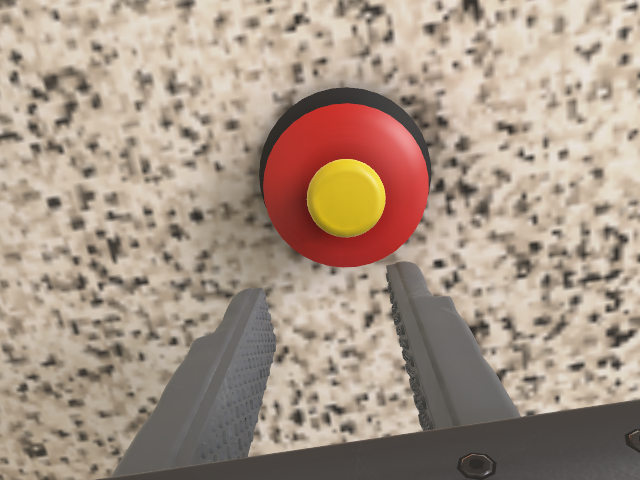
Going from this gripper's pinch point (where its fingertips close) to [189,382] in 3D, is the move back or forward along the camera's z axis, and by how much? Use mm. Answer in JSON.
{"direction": "back", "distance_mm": 63}

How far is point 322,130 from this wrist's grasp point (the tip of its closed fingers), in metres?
0.07

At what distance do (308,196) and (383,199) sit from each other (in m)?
0.03

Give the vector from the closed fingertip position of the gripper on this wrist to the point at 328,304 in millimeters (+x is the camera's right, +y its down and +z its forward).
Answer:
(1, 9, 72)

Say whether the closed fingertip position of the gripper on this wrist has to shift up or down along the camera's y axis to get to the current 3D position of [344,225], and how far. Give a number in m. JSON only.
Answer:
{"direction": "up", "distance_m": 0.029}

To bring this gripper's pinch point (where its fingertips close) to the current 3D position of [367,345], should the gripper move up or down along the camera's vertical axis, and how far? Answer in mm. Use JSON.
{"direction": "down", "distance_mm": 31}

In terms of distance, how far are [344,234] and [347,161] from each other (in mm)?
26

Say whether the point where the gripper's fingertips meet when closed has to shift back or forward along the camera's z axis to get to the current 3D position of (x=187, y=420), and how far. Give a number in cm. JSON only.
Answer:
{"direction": "back", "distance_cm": 7.9}

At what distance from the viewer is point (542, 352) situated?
0.26 m

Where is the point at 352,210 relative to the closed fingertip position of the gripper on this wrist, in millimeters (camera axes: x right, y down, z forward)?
(8, -35, -9)

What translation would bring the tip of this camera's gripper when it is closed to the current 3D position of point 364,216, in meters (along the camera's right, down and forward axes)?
(0.012, -0.033, -0.008)

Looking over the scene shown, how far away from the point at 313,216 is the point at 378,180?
0.086ft

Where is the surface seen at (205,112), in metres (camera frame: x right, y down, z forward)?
(-0.053, -0.059, 0.233)

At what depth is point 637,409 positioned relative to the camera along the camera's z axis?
0.07 metres

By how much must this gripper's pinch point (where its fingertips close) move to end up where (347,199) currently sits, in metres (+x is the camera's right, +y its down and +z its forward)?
(0.006, -0.038, -0.010)

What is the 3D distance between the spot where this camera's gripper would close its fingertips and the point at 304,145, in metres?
0.06

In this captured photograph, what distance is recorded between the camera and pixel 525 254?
0.24 metres

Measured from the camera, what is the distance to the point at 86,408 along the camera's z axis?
0.911 ft

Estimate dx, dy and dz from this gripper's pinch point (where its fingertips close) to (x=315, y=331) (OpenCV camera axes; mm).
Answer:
(-6, 23, 76)

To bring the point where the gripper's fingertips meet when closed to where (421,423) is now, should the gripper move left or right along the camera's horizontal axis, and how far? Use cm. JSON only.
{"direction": "right", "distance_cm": 2.0}
